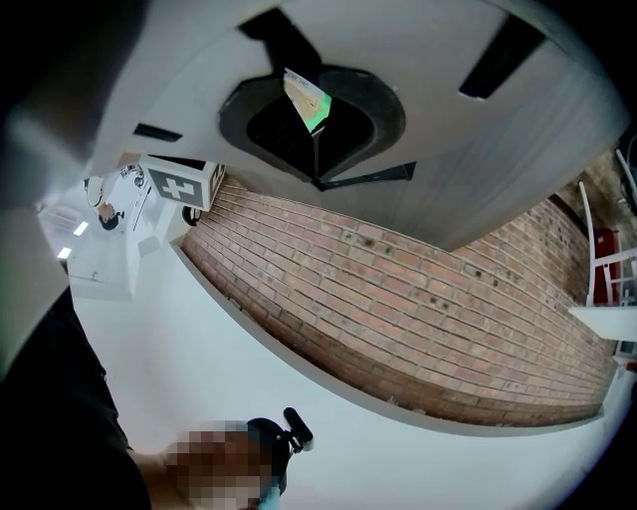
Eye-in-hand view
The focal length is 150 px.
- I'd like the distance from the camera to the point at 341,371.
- 55.2 centimeters
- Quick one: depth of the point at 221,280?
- 87.3 centimeters
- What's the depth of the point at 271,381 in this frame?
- 50.3 centimeters
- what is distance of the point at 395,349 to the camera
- 50.5 centimeters
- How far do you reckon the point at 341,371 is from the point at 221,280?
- 86.7 centimeters
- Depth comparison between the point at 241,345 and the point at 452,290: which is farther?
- The point at 241,345
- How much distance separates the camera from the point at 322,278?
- 66.1 centimeters
